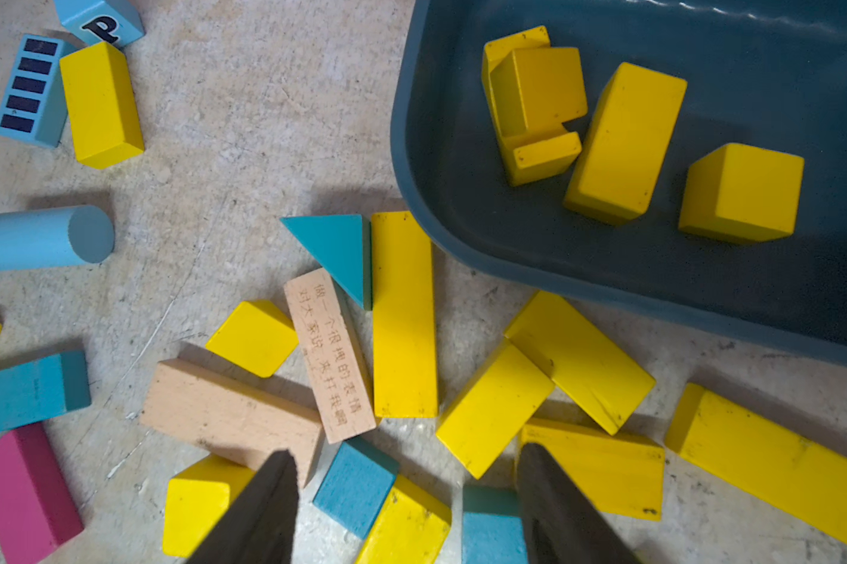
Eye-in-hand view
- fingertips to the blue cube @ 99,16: Left by 16.8 centimetres / up by 9.8 centimetres / forward by 18.5 centimetres
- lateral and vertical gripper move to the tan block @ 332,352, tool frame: Left by 3.4 centimetres / down by 3.7 centimetres
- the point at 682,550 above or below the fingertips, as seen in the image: Below
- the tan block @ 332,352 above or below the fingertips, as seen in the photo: Above
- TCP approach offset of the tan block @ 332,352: 8.8 centimetres
